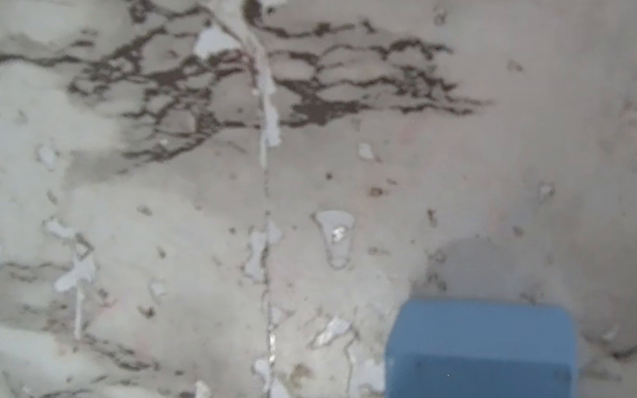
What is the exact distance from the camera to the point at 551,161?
0.264 feet

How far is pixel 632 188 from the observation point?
77 millimetres

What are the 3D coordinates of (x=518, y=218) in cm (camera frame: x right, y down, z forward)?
(3.3, 0.3, 8.5)

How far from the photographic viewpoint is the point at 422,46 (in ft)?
0.272

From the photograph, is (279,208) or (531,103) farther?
(279,208)

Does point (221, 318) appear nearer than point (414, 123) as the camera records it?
No

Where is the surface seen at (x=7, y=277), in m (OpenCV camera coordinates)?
(-0.056, 0.013, 0.125)

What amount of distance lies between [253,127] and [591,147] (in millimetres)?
56

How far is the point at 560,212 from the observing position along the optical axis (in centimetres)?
8.2

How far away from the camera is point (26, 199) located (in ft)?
0.387

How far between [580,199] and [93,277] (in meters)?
0.090

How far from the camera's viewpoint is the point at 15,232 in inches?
4.77

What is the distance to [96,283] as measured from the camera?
0.119 meters

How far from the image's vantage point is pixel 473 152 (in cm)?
8.5

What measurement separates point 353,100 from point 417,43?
0.014 meters

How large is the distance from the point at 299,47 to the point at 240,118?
0.016 meters

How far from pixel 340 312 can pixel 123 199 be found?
4.3cm

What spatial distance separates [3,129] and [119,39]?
0.094 feet

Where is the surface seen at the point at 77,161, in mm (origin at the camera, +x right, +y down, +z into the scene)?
(-40, -7, 112)

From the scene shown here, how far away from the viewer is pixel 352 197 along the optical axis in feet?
0.311
